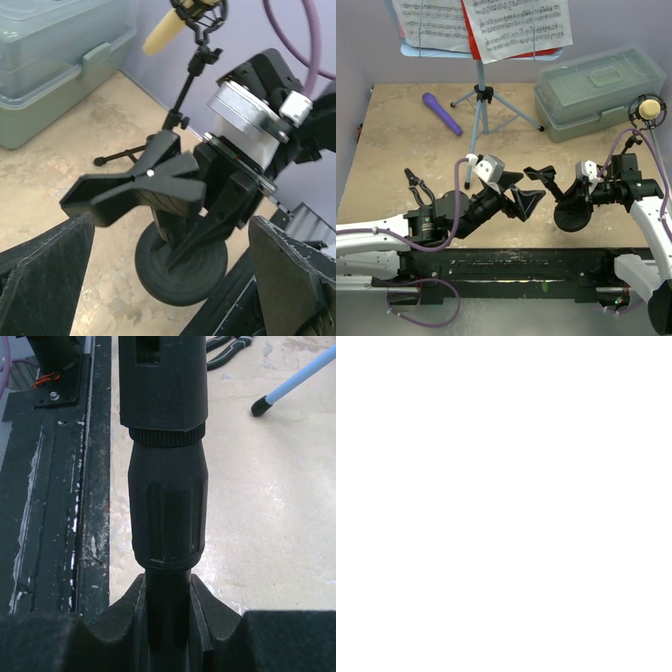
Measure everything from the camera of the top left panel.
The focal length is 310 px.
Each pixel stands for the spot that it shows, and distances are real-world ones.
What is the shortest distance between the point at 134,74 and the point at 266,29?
0.39m

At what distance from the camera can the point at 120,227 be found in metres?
0.51

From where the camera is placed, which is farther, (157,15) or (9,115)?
(157,15)

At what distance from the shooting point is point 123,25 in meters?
0.68

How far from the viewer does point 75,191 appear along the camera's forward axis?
0.17m

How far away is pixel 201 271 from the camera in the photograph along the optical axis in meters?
0.34

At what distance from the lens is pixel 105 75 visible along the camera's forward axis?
0.74 meters

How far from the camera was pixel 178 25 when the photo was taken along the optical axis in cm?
47.4

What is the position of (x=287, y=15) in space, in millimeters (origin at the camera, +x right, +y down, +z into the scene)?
(224, -285, 571)

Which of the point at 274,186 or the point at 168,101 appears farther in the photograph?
the point at 168,101

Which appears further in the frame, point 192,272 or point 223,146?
point 192,272

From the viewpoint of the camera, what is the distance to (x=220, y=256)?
1.154 feet

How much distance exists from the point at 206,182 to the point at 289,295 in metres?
0.20

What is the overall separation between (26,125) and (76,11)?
0.20 meters

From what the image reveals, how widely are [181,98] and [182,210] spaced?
0.32 meters

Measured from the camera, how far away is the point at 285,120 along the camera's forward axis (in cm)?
22.5

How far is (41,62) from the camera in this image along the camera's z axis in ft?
1.56

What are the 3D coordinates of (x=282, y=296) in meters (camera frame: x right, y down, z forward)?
(0.036, 0.041, 0.096)

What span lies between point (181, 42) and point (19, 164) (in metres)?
0.46

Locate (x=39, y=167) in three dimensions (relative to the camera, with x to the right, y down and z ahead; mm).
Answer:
(-216, -1, 538)

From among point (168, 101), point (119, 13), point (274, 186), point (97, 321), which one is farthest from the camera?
point (168, 101)

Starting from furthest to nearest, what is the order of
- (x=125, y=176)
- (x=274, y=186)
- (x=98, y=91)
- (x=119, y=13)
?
(x=98, y=91)
(x=119, y=13)
(x=274, y=186)
(x=125, y=176)

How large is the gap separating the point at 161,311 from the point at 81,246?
1.177ft
